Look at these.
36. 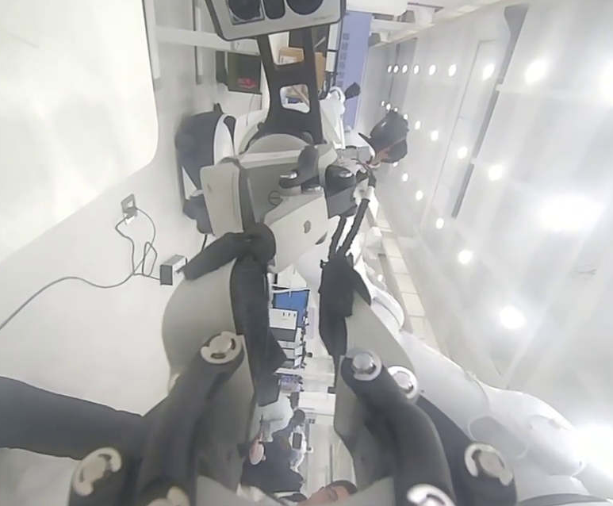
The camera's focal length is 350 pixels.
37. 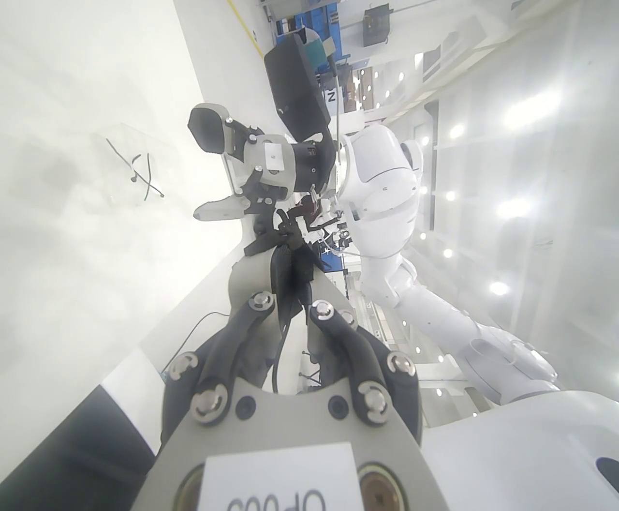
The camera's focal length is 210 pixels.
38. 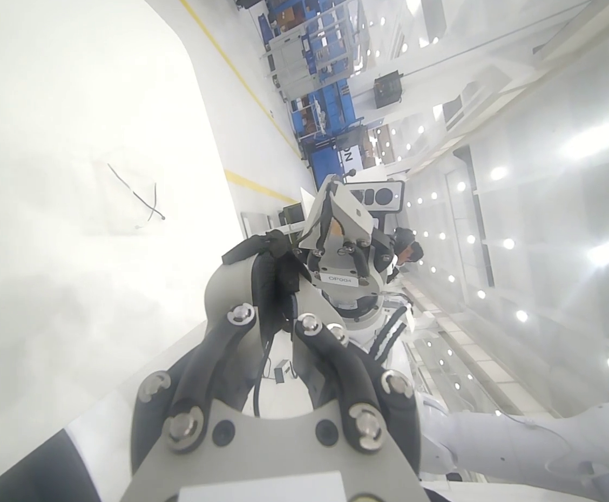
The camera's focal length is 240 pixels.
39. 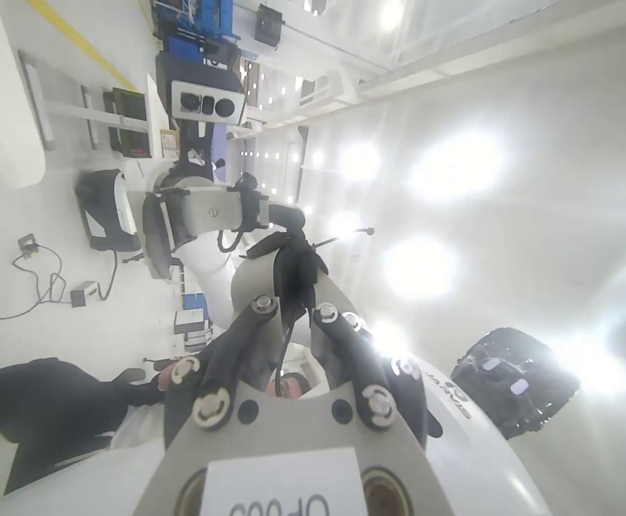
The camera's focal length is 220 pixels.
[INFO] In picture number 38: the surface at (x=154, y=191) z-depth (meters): 0.36
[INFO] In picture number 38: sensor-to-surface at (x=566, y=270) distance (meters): 4.06
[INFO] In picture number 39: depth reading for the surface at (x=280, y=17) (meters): 4.10
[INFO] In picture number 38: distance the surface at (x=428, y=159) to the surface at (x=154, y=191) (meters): 7.18
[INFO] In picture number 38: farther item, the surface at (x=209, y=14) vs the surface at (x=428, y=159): surface at (x=428, y=159)
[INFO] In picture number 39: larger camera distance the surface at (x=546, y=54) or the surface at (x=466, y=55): surface at (x=466, y=55)
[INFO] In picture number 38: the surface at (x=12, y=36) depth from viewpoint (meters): 0.22
